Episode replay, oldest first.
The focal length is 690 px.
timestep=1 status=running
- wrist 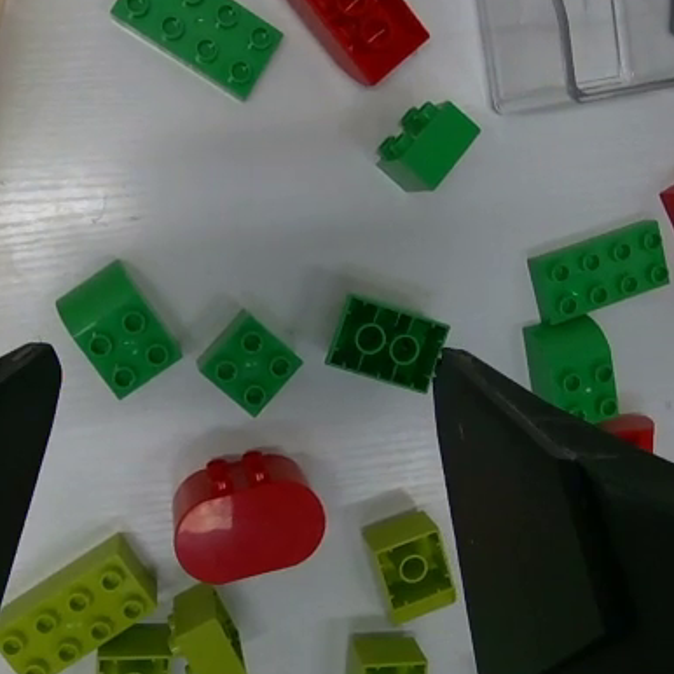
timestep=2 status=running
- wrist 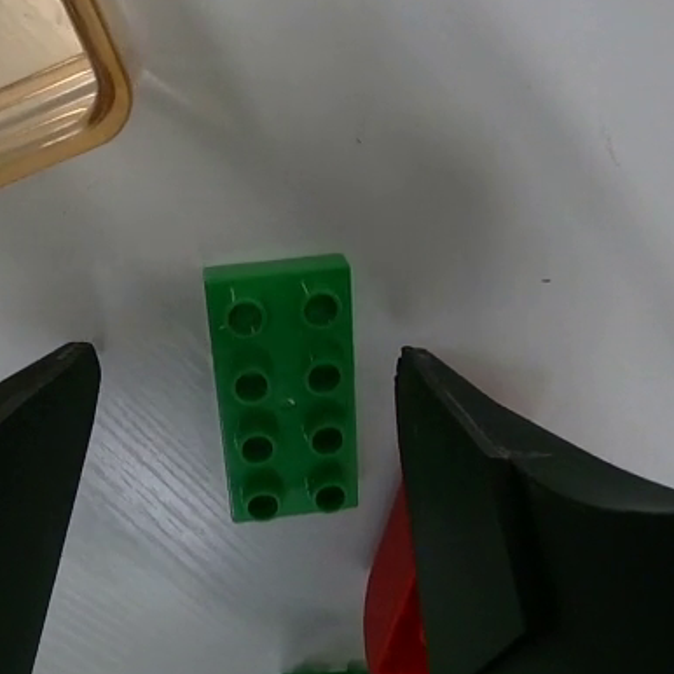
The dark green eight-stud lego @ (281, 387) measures 1.2 inches across.
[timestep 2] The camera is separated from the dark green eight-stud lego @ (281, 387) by 6.0 inches.
